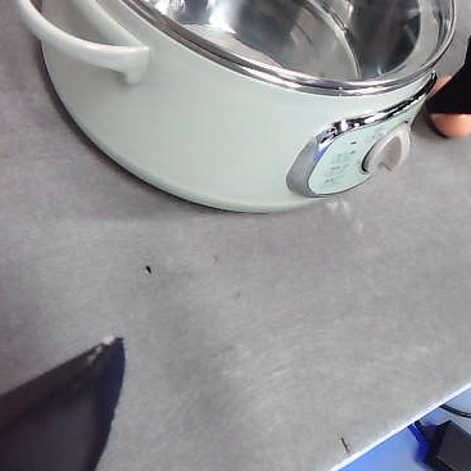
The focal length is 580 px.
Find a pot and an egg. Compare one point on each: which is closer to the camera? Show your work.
Pot: at (249, 66), depth ≈ 27.9 cm
Egg: at (454, 126), depth ≈ 52.3 cm
Comparison: 27.9 < 52.3
Closer: pot
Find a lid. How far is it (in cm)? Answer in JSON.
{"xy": [320, 10], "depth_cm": 46.5}
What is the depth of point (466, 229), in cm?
48.8
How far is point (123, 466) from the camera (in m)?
0.301
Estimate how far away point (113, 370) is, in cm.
12.4
